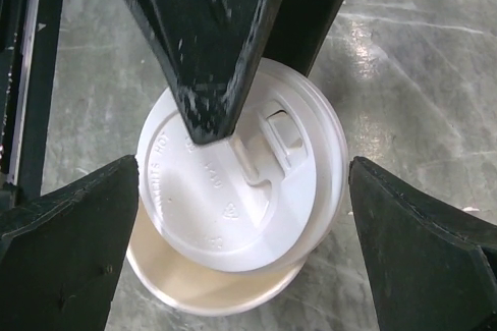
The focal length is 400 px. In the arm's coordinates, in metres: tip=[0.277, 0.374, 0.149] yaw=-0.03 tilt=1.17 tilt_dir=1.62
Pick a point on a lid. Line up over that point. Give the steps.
Lid: at (228, 201)
Going straight down, the gripper lands at: (243, 166)
Error right in the image ~ -0.007 m
Error up in the image ~ -0.012 m
Image right, in the arm's axes = (cos(yaw), sin(yaw)) = (cos(-0.03), sin(-0.03)) = (1.000, -0.030)
Image up, in the arm's axes = (-sin(yaw), cos(yaw)) = (0.030, 1.000)
Move = error right * image right + error up * image up = -0.007 * (1.000, -0.030) + (-0.012) * (0.030, 1.000) = (-0.007, -0.012) m
Target = tip + move = (0.277, 0.374) + (-0.007, -0.012) = (0.270, 0.362) m
Length of the move = sqrt((-0.007)**2 + (-0.012)**2) = 0.014 m
Already lined up (within 0.02 m)? 0.014 < 0.02, so yes
